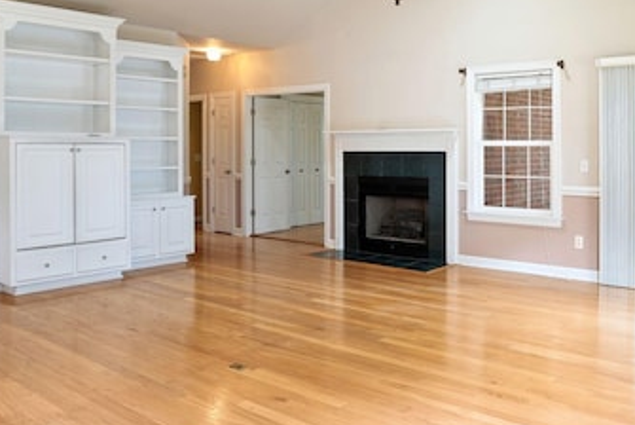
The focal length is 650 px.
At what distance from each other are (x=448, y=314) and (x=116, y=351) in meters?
2.39

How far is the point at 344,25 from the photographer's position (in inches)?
306

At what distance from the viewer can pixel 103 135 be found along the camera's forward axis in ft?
21.4

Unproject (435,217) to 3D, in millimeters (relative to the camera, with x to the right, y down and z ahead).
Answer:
(1302, 45, 7054)

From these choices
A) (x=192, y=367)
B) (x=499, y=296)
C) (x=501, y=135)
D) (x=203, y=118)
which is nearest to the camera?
(x=192, y=367)

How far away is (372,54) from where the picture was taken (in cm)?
750

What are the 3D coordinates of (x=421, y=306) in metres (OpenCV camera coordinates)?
(0.86, 0.75, 5.27)

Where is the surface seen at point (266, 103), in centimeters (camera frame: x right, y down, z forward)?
(-73, -160, 939)

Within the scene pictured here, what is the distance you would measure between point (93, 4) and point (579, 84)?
5.01m

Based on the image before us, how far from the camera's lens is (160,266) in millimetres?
7243

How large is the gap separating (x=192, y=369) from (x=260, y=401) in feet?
2.23

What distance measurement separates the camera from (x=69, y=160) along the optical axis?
615 cm

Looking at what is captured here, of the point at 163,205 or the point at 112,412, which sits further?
the point at 163,205

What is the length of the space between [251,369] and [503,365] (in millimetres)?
1482

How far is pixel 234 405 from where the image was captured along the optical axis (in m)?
3.36

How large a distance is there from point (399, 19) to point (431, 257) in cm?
271

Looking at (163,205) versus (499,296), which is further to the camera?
(163,205)

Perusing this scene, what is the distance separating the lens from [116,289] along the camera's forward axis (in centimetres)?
616

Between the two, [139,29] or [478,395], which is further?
[139,29]

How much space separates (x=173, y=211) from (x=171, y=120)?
1.16 metres

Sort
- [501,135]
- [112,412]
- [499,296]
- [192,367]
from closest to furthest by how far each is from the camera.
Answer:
[112,412] → [192,367] → [499,296] → [501,135]

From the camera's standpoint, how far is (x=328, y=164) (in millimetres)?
8176

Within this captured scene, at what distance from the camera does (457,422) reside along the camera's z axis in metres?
3.08
